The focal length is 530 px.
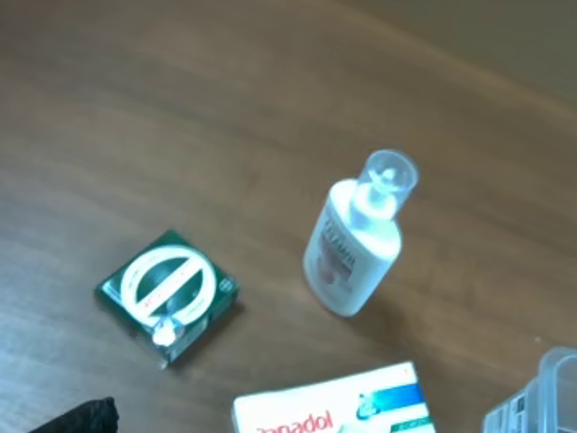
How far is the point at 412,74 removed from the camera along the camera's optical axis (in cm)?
58.1

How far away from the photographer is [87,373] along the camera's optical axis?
337mm

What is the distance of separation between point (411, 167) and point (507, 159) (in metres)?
0.290

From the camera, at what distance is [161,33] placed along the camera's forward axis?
0.531 meters

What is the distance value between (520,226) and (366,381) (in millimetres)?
245

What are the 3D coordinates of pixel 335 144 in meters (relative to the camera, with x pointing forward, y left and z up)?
(0.492, -0.045, 0.066)

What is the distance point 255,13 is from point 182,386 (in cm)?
40.0

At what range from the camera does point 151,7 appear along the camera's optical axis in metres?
0.550

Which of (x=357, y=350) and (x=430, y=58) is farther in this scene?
(x=430, y=58)

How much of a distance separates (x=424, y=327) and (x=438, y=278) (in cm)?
5.0

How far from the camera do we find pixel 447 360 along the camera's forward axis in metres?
0.383

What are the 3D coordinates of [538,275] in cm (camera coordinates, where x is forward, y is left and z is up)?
(44.9, -22.6, -5.3)

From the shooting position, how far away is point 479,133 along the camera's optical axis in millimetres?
548

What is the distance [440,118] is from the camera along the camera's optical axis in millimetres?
546

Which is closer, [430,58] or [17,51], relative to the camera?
[17,51]

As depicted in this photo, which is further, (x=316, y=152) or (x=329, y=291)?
(x=316, y=152)

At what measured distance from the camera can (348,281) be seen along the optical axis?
1.148 feet
